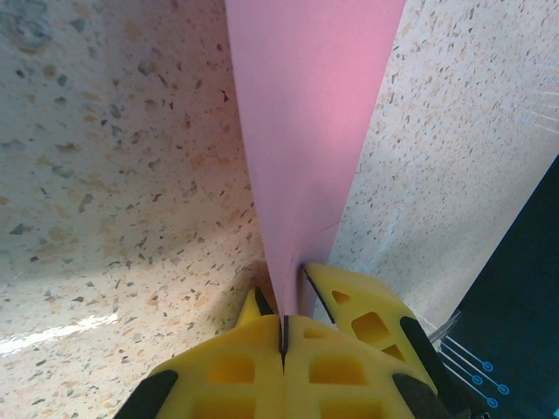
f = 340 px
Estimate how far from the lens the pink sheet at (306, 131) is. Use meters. 0.114 meters.
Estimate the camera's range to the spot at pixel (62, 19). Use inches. 2.4 inches.
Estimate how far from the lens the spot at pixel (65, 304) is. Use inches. 3.5 inches.
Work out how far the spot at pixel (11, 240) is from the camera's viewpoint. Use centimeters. 7.2 centimeters.
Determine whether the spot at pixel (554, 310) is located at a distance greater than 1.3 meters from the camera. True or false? False.
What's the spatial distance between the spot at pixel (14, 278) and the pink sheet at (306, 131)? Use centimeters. 9.0 centimeters.
